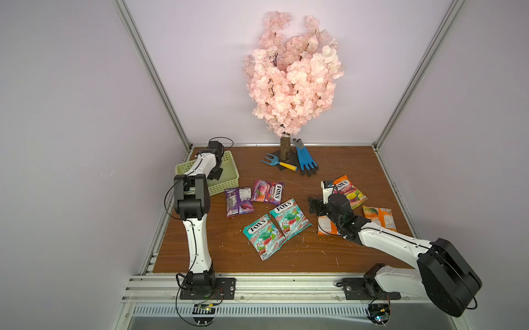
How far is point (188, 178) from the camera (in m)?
0.63
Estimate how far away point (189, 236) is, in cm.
62.6
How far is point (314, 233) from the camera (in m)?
0.88
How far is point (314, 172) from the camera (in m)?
1.10
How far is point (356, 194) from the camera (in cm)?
99.1
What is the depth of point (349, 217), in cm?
66.9
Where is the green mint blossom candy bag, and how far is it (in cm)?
(290, 219), 90.8 cm
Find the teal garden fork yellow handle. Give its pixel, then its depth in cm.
(273, 162), 114.1 cm
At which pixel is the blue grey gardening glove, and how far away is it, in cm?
(306, 163), 111.7 cm
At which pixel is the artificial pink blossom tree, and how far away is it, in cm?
(293, 73), 66.2 cm
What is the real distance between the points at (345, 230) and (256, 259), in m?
0.39
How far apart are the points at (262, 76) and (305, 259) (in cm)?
71.3
